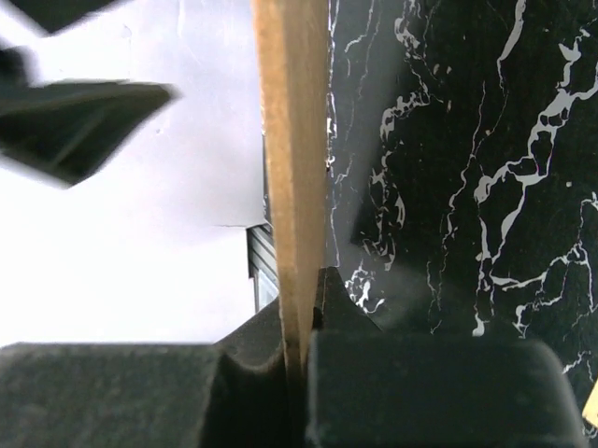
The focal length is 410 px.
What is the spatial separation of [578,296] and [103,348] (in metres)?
0.26

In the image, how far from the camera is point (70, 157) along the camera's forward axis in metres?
0.24

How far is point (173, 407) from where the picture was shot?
3.1 cm

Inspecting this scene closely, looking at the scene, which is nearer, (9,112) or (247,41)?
(9,112)

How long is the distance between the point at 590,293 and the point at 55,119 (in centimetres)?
30.8

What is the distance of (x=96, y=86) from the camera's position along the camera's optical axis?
0.23 meters

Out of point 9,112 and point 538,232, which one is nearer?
point 9,112

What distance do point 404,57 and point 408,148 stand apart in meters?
0.07

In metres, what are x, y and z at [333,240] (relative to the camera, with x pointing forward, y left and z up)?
(0.455, -0.039, -0.019)

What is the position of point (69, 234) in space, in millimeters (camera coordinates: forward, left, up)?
(539, 289, -14)

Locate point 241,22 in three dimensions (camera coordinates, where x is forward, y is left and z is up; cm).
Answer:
(53.6, 7.4, 26.2)

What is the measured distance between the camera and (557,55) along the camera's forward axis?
206 millimetres

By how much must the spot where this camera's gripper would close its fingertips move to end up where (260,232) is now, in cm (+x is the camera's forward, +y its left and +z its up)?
(50.9, 6.6, 0.5)

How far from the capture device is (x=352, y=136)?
382 millimetres

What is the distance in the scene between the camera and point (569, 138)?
0.687 ft

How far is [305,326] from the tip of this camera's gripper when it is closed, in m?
0.07

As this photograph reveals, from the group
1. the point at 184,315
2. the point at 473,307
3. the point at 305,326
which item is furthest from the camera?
the point at 184,315

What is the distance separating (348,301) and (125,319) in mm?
598

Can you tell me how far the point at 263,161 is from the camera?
63.5 centimetres

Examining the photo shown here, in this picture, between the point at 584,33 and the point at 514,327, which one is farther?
the point at 514,327

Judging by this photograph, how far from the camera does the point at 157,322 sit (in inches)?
25.79

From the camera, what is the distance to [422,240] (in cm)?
32.8

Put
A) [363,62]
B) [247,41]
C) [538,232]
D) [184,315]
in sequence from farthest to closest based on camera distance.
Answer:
[184,315] > [247,41] > [363,62] > [538,232]

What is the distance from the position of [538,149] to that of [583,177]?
0.099ft

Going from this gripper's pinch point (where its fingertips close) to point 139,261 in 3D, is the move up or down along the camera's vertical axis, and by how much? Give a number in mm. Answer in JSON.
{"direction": "down", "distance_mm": 35}

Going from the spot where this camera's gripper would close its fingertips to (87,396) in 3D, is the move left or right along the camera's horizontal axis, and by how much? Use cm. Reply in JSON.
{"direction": "left", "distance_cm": 2.2}

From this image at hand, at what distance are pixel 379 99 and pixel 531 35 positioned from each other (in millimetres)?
136
